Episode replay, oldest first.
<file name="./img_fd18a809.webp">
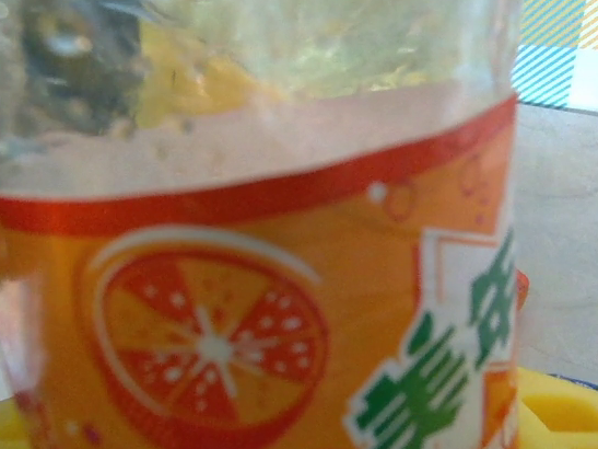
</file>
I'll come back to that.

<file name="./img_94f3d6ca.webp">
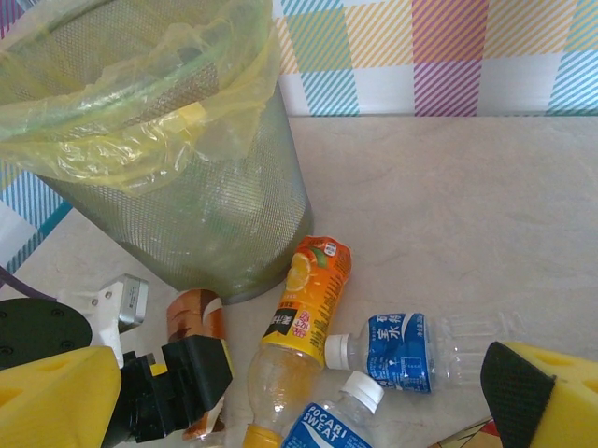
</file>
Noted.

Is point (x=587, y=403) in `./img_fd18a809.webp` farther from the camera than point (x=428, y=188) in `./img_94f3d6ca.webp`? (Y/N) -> N.
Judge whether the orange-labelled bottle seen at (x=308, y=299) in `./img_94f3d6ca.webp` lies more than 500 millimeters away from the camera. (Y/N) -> N.
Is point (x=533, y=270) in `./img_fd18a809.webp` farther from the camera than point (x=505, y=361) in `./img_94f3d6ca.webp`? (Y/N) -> Y.
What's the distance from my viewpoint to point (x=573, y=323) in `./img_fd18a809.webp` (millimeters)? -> 367 millimeters.
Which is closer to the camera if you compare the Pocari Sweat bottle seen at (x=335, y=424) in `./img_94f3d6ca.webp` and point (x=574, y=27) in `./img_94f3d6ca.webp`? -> The Pocari Sweat bottle seen at (x=335, y=424) in `./img_94f3d6ca.webp`.
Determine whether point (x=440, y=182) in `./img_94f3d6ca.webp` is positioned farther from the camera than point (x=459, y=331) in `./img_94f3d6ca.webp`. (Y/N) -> Y.
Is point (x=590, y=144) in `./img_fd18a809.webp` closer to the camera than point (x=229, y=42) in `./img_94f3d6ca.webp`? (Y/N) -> N.
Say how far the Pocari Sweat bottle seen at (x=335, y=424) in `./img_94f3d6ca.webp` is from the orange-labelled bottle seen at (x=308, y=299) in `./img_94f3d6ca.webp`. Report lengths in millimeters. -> 110 millimeters.
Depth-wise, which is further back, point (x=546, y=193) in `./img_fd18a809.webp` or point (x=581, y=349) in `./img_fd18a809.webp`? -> Point (x=546, y=193) in `./img_fd18a809.webp`.
